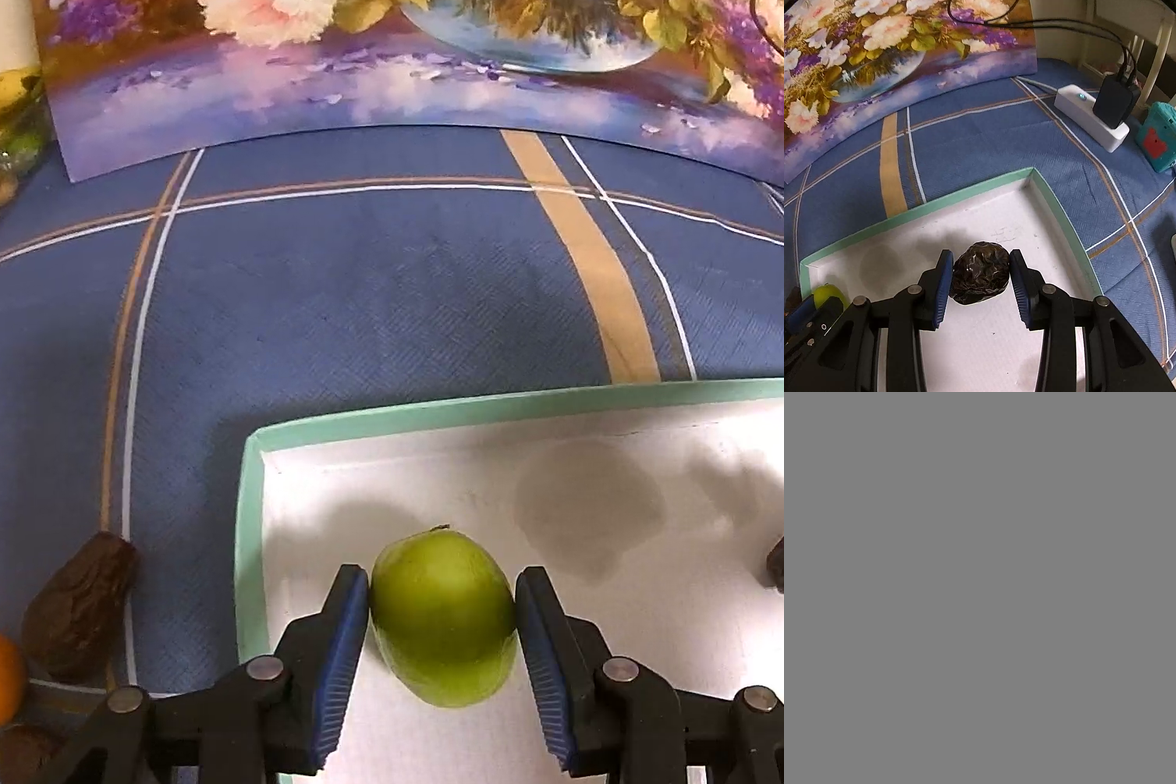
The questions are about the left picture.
Out of the spot at pixel (641, 118) and the smooth round green fruit @ (443, 620), the one further from the camera is the spot at pixel (641, 118).
Depth-wise, of the blue checked tablecloth @ (350, 293) and the brown wrinkled fruit @ (77, 617), the nearer is the brown wrinkled fruit.
Between the spot at pixel (578, 514) and the spot at pixel (61, 245), the one more in the foreground is the spot at pixel (578, 514).
Measured from the camera, the spot at pixel (457, 329) is 19 cm away.
